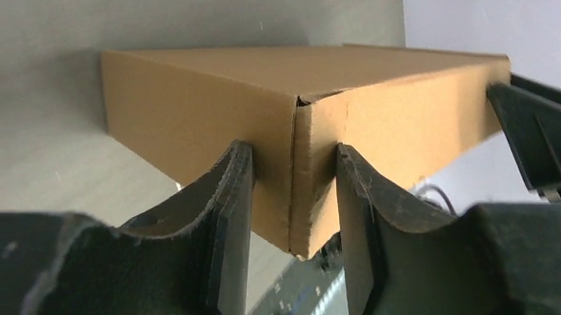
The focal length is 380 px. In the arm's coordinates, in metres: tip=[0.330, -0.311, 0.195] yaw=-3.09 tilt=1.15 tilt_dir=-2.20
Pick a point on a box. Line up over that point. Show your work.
Box: at (411, 108)
Where the gripper would land: (165, 130)
Offset right in the picture ≈ 0.064 m
Offset up in the picture ≈ 0.014 m
Picture right, in the arm's axes = (cos(yaw), sin(yaw)) = (cos(-3.09), sin(-3.09)) = (-0.999, -0.052)
Picture up, in the arm's axes = (-sin(yaw), cos(yaw)) = (0.052, -0.999)
Move = offset right · picture right + offset up · picture up = 0.064 · (-0.999, -0.052) + 0.014 · (0.052, -0.999) = (-0.063, -0.017) m
Target = tip + move = (0.330, -0.311) + (-0.063, -0.017) = (0.267, -0.328) m
Length of the move = √((-0.063)² + (-0.017)²) = 0.065 m
Lined up already (within 0.02 m)? 0.065 ≥ 0.02, so no
